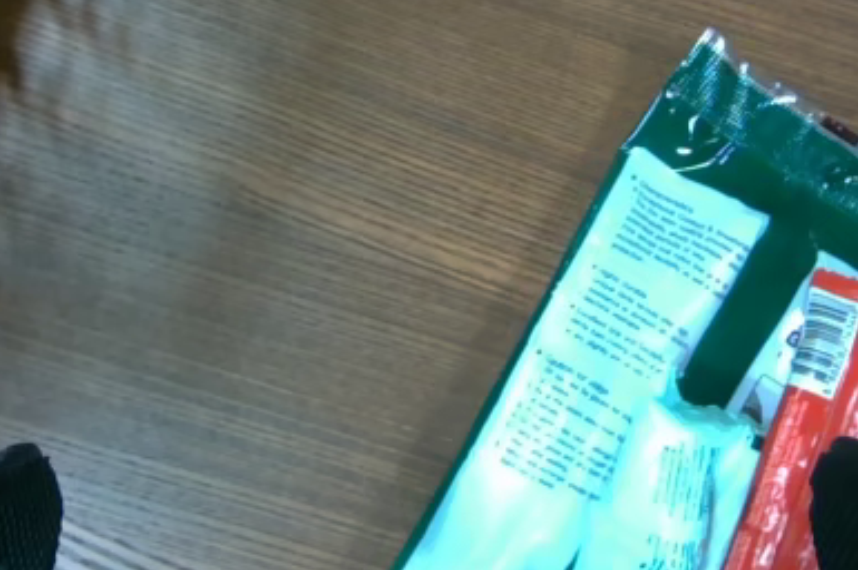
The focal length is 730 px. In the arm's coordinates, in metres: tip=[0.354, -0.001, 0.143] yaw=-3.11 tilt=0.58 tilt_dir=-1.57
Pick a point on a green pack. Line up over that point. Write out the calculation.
Green pack: pixel (754, 194)
Where the gripper would land: (423, 380)
Gap right in the picture ≈ 0.114 m
Gap up in the picture ≈ 0.065 m
Picture right, in the arm's axes = (cos(yaw), sin(yaw)) = (cos(-3.11), sin(-3.11)) = (-1.000, -0.032)
Picture up, in the arm's axes = (-sin(yaw), cos(yaw)) = (0.032, -1.000)
Move = gap right × picture right + gap up × picture up = 0.114 × (-1.000, -0.032) + 0.065 × (0.032, -1.000) = (-0.112, -0.069) m
Target = tip + move = (0.354, -0.001) + (-0.112, -0.069) = (0.242, -0.070) m
Length of the move = √((-0.112)² + (-0.069)²) = 0.132 m
Already lined up (within 0.02 m)? 0.132 ≥ 0.02, so no
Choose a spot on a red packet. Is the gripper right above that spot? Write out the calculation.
Red packet: pixel (852, 361)
Where the gripper would land: (423, 380)
Gap right in the picture ≈ 0.138 m
Gap up in the picture ≈ 0.009 m
Picture right, in the arm's axes = (cos(yaw), sin(yaw)) = (cos(-3.11), sin(-3.11)) = (-1.000, -0.032)
Picture up, in the arm's axes = (-sin(yaw), cos(yaw)) = (0.032, -1.000)
Move = gap right × picture right + gap up × picture up = 0.138 × (-1.000, -0.032) + 0.009 × (0.032, -1.000) = (-0.138, -0.013) m
Target = tip + move = (0.354, -0.001) + (-0.138, -0.013) = (0.216, -0.014) m
Length of the move = √((-0.138)² + (-0.013)²) = 0.139 m
Lined up (within 0.02 m)? 0.139 ≥ 0.02, so no
